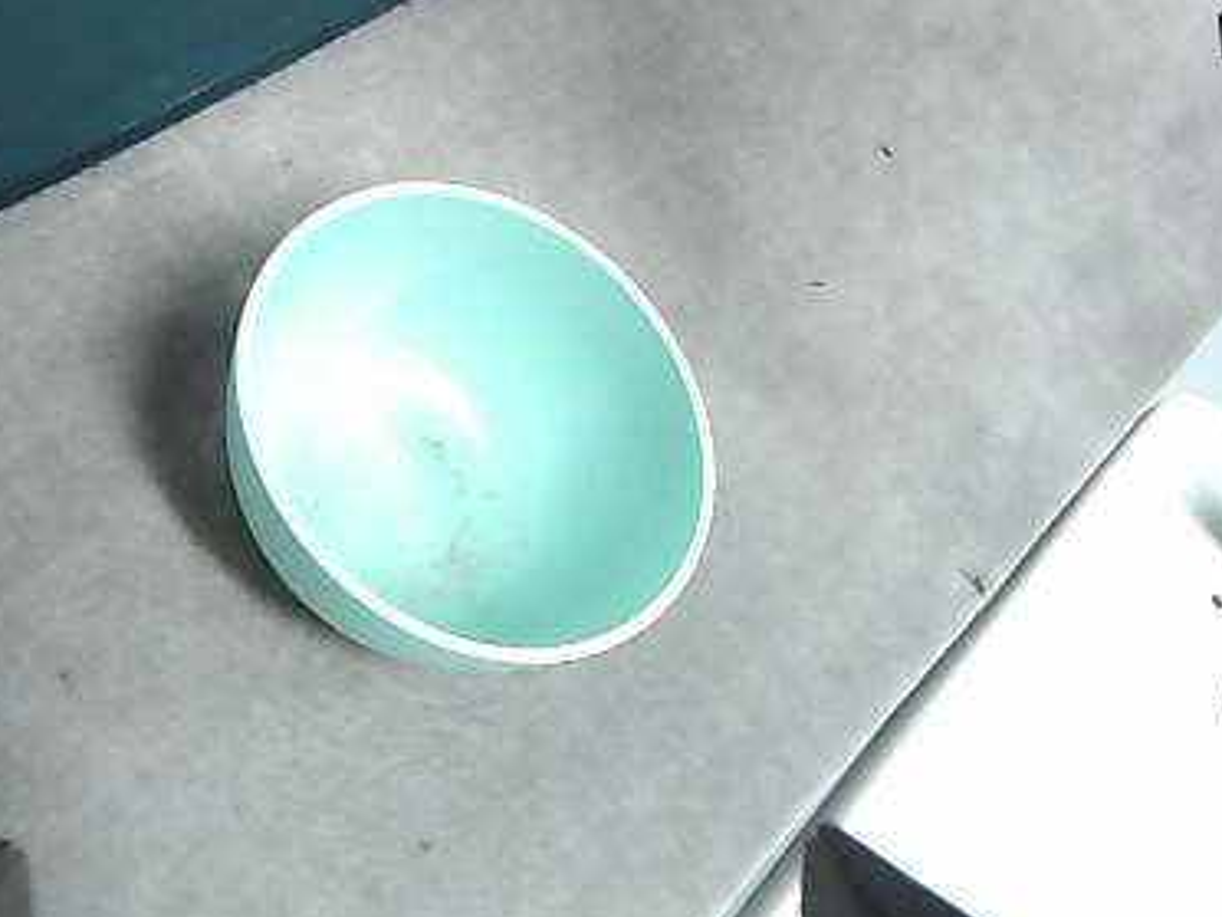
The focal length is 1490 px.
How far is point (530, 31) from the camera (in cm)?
47.4
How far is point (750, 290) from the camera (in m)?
0.47
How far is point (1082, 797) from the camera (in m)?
0.44
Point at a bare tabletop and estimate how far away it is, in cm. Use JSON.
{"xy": [924, 192], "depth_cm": 52.2}
